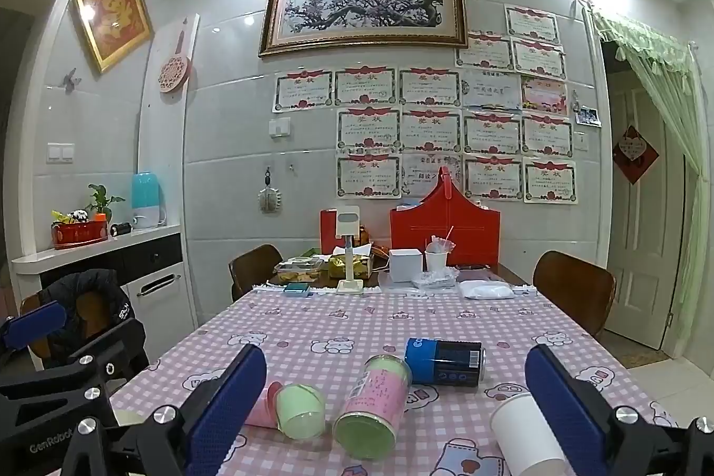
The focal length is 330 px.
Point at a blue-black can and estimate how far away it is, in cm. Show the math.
Position in the image: (437, 362)
Edges: (442, 385), (445, 340)
Apparent span = sqrt((445 - 442)^2 + (385 - 340)^2) = 45 px
Physical span: about 6.4 cm
Depth = focal length * physical span / apparent span = 330 * 6.4 / 45 = 46.9 cm
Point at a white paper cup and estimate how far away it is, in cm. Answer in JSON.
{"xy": [531, 450], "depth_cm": 24.2}
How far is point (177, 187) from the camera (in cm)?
136.1
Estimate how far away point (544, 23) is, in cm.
118.2
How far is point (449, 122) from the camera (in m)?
1.31
